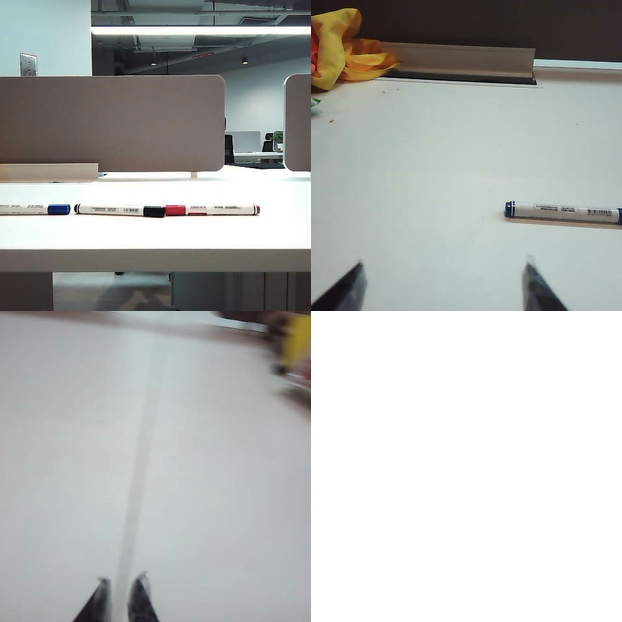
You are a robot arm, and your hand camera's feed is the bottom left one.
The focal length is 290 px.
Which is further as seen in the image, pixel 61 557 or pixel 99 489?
pixel 99 489

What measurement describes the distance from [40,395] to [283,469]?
12.32 inches

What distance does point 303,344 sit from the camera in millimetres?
525

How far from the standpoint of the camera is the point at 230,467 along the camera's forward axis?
32.0 cm

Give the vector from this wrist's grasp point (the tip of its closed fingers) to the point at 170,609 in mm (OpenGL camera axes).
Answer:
(21, -58, -101)

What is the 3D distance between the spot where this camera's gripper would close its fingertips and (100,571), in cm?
12.4

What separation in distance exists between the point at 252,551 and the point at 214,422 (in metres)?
0.194

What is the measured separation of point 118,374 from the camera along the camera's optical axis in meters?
0.463

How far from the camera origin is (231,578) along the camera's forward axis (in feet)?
0.724

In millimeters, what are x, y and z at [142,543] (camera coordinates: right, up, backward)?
(-11, -61, -233)

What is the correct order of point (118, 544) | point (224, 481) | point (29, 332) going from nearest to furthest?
point (118, 544), point (224, 481), point (29, 332)

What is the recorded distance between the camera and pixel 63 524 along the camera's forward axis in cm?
23.6

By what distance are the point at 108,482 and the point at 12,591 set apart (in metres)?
0.120

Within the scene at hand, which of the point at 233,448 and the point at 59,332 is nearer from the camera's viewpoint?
the point at 233,448

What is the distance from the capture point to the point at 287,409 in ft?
1.450

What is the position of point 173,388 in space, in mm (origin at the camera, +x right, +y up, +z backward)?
(27, 119, -448)

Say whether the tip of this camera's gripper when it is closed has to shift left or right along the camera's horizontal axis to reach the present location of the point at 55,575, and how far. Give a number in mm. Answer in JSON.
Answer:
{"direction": "left", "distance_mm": 58}

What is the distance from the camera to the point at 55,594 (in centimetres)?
19.3

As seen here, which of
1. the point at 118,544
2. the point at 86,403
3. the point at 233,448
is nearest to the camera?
the point at 118,544

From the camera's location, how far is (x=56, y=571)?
20.6cm

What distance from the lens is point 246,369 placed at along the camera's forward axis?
543 millimetres

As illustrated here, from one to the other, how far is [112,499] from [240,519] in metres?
0.116

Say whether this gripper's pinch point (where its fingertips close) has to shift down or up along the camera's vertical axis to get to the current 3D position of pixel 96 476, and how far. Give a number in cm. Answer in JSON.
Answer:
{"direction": "up", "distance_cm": 2.7}

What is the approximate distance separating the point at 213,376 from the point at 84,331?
0.933 ft

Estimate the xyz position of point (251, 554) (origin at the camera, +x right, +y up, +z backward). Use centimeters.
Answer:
(7.7, -7.1, -23.9)

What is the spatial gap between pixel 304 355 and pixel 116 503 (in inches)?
15.05

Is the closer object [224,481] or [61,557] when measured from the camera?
[61,557]
